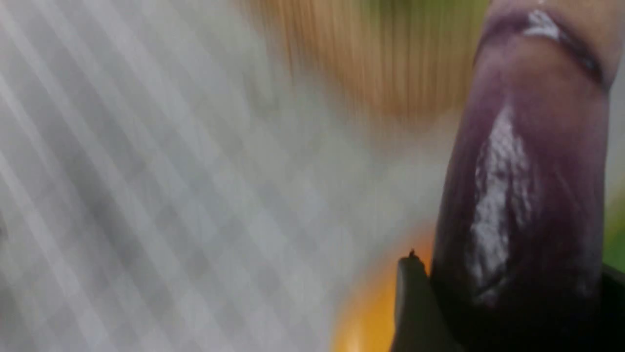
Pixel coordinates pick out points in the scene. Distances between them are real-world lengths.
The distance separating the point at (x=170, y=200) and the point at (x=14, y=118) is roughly 0.21 m.
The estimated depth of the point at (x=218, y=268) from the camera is 0.38 m.
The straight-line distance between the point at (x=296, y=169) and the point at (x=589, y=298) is 0.31 m.
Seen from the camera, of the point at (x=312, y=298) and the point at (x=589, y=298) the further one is the point at (x=312, y=298).
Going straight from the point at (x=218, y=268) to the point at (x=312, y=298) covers 0.09 m.
